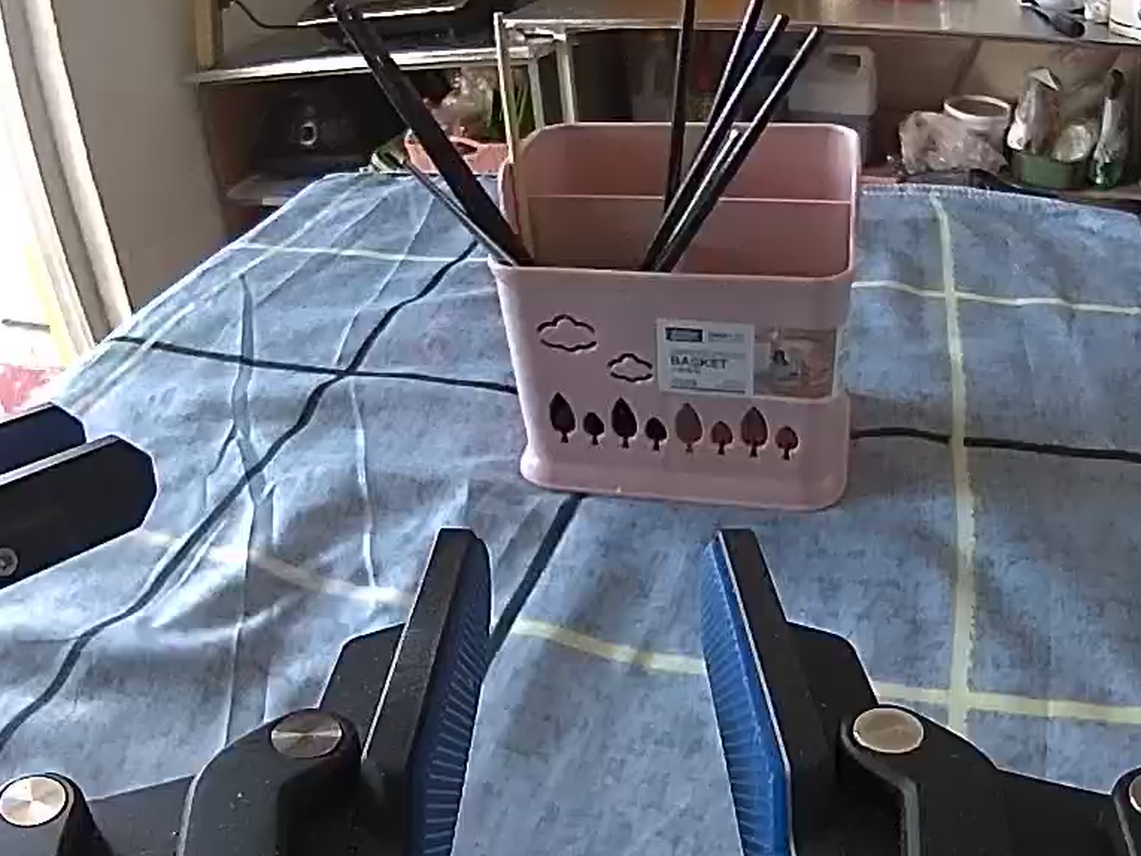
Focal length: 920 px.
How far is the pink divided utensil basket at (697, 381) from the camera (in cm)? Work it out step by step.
Actual size ≈ 13.8 cm
Edges: (502, 306), (846, 319)
Apparent size = √((846 - 502)² + (319 - 306)²) = 344 px
Depth = focal length · actual size / apparent size = 920 · 13.8 / 344 = 36.9 cm
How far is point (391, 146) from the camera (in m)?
1.608
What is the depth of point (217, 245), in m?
1.736
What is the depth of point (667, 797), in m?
0.265
